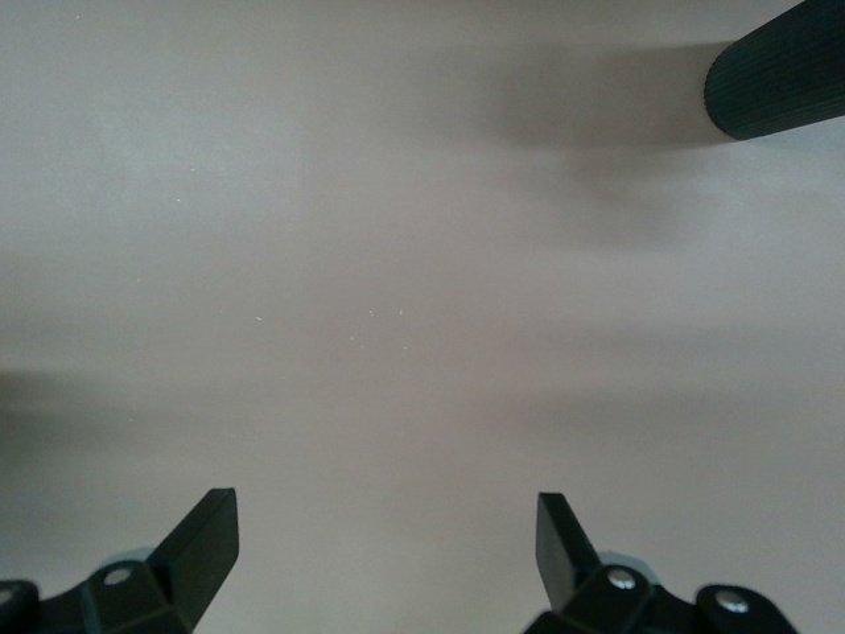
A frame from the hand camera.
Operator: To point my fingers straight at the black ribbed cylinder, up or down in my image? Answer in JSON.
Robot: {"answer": "up"}
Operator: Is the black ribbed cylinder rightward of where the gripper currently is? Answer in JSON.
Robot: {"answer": true}
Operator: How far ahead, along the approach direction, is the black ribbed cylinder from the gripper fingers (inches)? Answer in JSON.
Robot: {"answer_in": 9.9}
